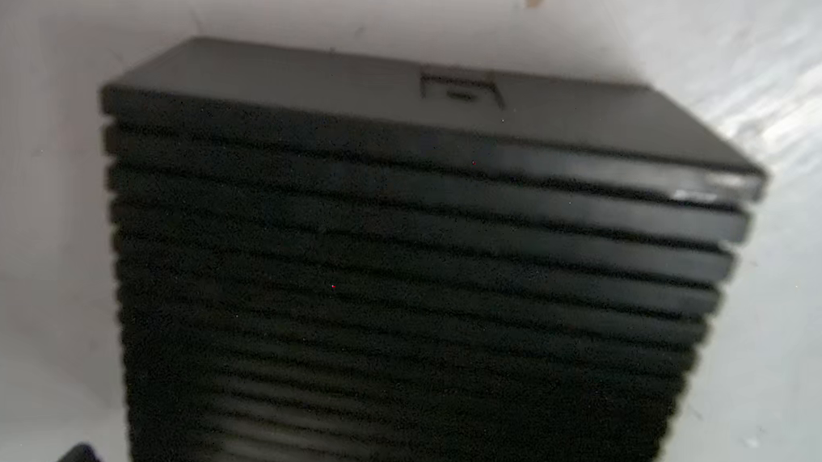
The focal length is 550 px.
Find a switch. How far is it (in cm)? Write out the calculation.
Location: (407, 270)
Endpoints: (123, 346), (700, 346)
Span in pixels = 700 - 123 = 577 px
Physical span: about 6.6 cm
Distance from the camera = focal length * physical span / span in pixels = 550 * 6.6 / 577 = 6.3 cm
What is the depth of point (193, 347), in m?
0.07
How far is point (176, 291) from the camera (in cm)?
6.4
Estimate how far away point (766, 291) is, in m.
0.08
